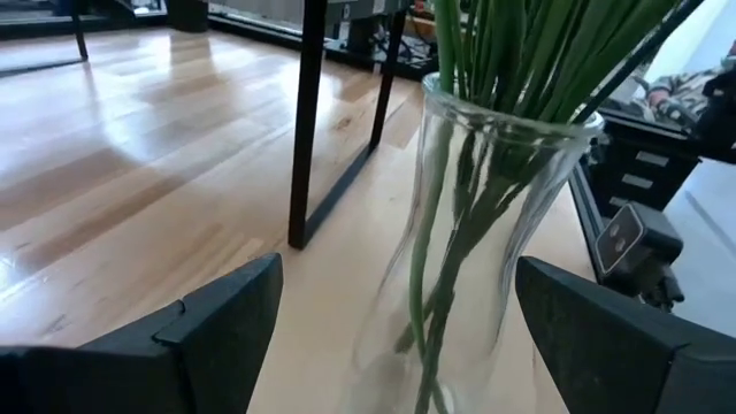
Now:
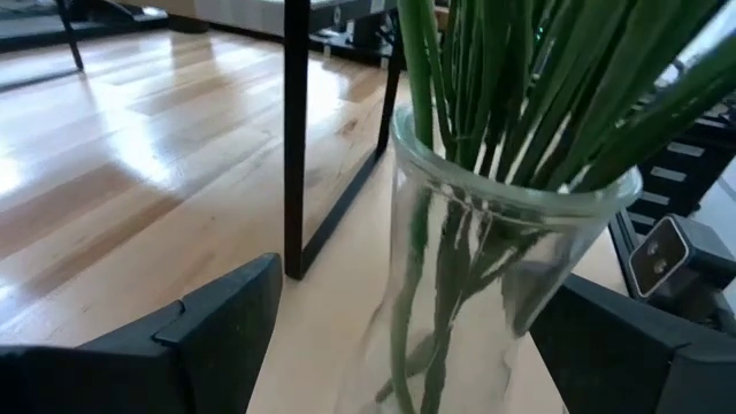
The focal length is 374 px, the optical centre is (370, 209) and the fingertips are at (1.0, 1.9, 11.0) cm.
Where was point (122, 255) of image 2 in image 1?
[127, 229]
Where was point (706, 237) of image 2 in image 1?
[658, 220]
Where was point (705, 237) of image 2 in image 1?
[657, 220]
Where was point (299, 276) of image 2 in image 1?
[301, 246]
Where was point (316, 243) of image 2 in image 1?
[316, 219]
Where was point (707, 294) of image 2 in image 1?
[657, 266]
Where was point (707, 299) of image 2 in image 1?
[657, 270]
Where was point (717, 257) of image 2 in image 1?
[665, 236]
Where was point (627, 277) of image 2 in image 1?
[593, 257]
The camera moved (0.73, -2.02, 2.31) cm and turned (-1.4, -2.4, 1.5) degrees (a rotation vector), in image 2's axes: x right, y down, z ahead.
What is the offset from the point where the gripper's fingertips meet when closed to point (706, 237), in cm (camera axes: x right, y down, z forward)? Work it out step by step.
Same point in image 1: (658, 220)
Lens distortion: small
With the camera's turn undone = (658, 220) rotated by (1.4, 2.4, -1.5) degrees = (684, 203)
Disparity in y = 203 - 237 = -34 px
Pixels from centre = 203 - 209 = -6 px
Depth = (focal length · move down - pixels from centre · move ahead) / disparity = (374 · (-2.02) - (-6) · 2.31) / (-34) = (-755.48 - (-13.86)) / (-34) = -741.62 / (-34) = 21.8 cm
Right of the camera ≈ 19.9 cm
Down from the camera ≈ 1.6 cm
From the fingertips = (right, down, depth) - fingertips = (19.9, 1.6, 21.8) - (1.0, 1.9, 11.0) = (18.9, -0.3, 10.8) cm
Is that point where the fingertips would close? no
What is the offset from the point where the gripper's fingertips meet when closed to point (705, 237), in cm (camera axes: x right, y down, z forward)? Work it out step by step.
Same point in image 1: (657, 220)
Lens distortion: small
With the camera's turn undone = (657, 220) rotated by (1.4, 2.4, -1.5) degrees = (683, 203)
Disparity in y = 203 - 237 = -34 px
Pixels from centre = 203 - 209 = -6 px
Depth = (focal length · move down - pixels from centre · move ahead) / disparity = (374 · (-2.02) - (-6) · 2.31) / (-34) = (-755.48 - (-13.86)) / (-34) = -741.62 / (-34) = 21.8 cm
Right of the camera ≈ 19.8 cm
Down from the camera ≈ 1.6 cm
From the fingertips = (right, down, depth) - fingertips = (19.8, 1.6, 21.8) - (1.0, 1.9, 11.0) = (18.8, -0.3, 10.8) cm
Is that point where the fingertips would close? no
